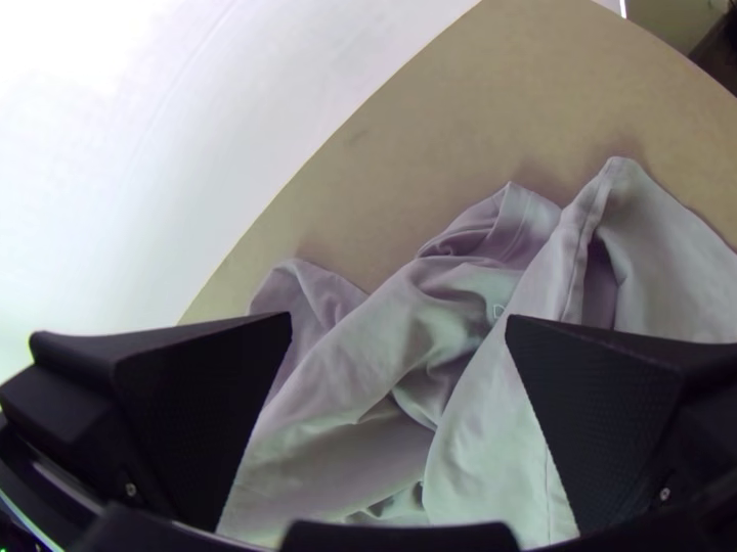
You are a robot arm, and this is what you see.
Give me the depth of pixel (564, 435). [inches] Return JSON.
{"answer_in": 2.8}
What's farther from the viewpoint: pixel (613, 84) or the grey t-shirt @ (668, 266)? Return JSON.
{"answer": "pixel (613, 84)"}
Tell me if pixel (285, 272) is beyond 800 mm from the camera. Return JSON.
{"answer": false}
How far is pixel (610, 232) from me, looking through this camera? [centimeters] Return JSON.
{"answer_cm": 20.0}
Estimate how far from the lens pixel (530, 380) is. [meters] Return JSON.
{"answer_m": 0.090}
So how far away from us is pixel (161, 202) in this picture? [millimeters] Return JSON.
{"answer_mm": 433}
